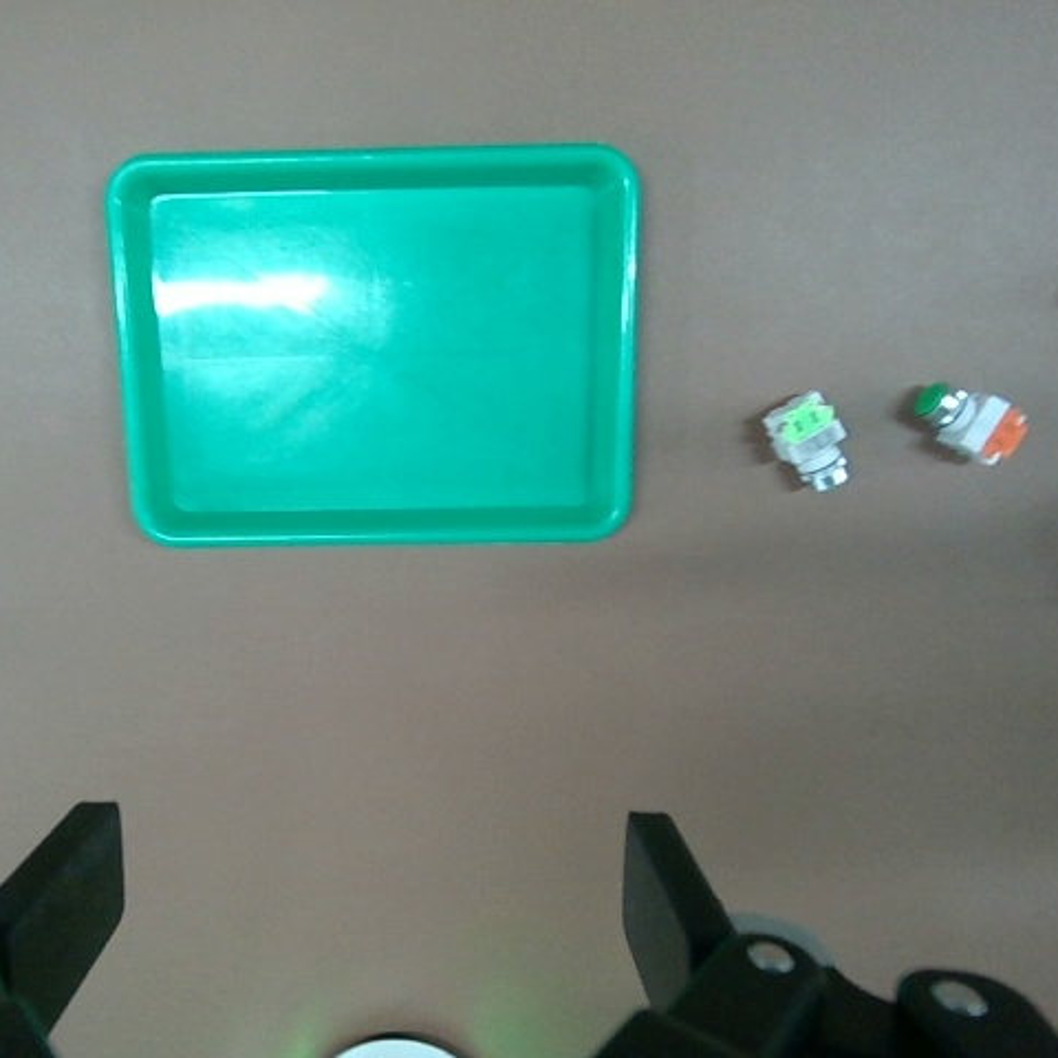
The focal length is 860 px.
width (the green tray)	33.6 cm
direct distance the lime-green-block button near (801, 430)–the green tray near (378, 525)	28.8 cm
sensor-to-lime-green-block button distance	56.1 cm
